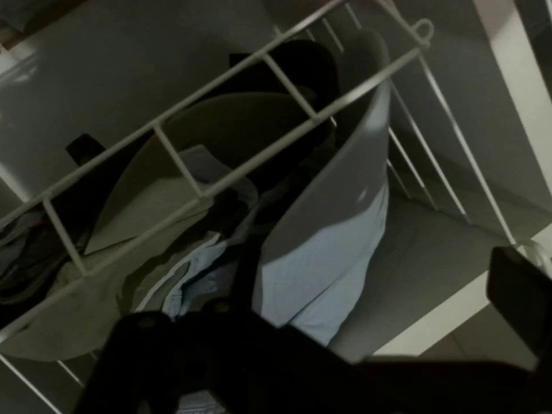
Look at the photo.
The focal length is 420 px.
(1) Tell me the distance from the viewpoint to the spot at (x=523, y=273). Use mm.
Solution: Approximately 133 mm.
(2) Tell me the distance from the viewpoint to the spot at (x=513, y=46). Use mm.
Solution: Approximately 191 mm.
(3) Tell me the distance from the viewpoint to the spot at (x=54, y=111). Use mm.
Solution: Approximately 440 mm.
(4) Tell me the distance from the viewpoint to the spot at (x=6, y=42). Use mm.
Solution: Approximately 410 mm.
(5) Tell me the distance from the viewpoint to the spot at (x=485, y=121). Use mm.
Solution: Approximately 228 mm.
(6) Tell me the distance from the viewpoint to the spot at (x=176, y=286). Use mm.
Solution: Approximately 233 mm.
